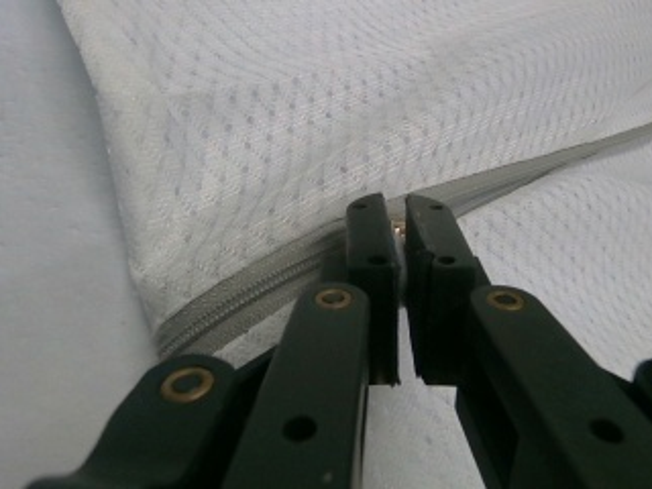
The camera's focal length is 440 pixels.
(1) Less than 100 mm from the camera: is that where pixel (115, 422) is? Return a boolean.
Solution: true
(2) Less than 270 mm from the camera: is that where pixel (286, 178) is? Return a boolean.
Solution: true
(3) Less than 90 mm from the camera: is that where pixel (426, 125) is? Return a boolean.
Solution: false
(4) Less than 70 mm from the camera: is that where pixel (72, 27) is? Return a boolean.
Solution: false
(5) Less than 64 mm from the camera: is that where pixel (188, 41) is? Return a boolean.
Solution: false
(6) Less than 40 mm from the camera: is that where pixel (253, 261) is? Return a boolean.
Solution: false
